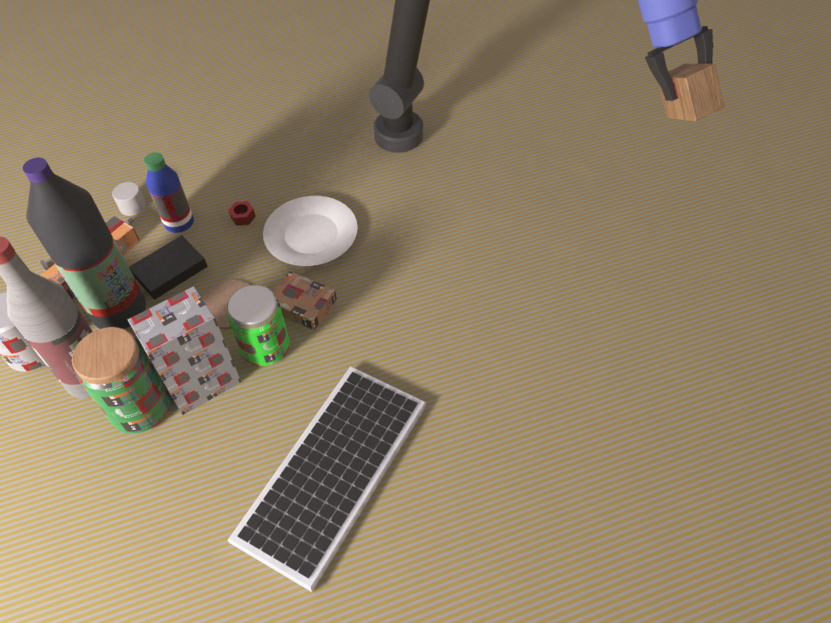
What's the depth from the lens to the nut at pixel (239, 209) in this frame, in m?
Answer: It's roughly 1.310m from the lens.
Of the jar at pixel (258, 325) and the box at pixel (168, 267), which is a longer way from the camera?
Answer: The box is deeper.
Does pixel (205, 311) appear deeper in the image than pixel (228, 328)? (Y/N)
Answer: N
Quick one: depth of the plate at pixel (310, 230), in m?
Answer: The depth is 1.284m.
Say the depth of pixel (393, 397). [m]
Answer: That's 1.073m.
